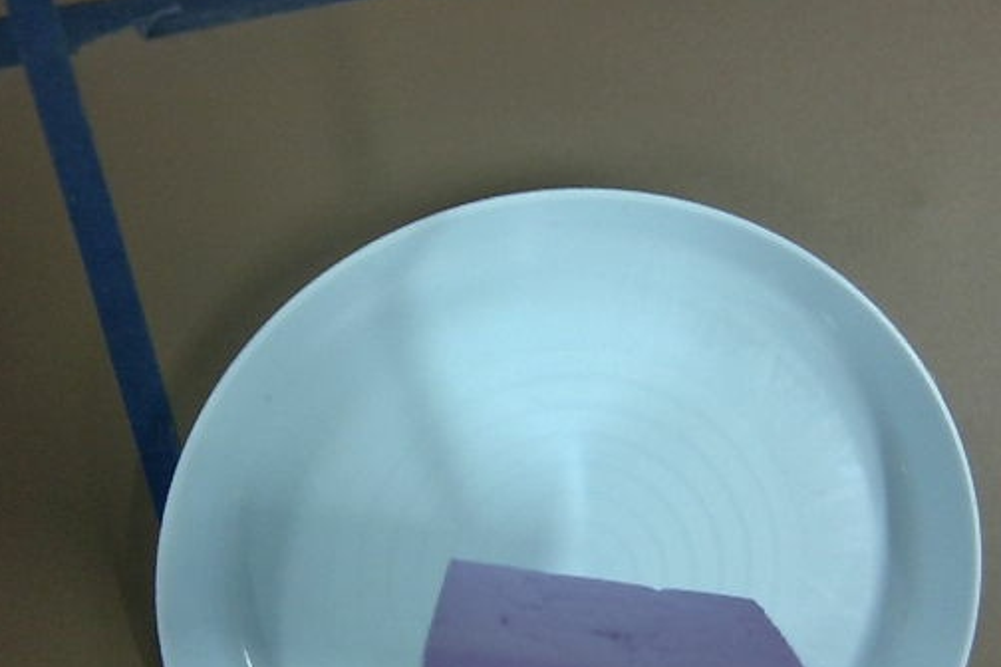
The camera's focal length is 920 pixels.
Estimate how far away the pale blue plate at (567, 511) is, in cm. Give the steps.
Real size ≈ 19.3 cm
Edge pixels: (161, 529), (972, 480)
Apparent size = √((972 - 161)² + (529 - 480)²) = 812 px
Distance from the camera = focal length · real size / apparent size = 920 · 19.3 / 812 = 21.9 cm
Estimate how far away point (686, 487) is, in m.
0.227
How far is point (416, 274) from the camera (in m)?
0.208
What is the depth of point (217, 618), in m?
0.221
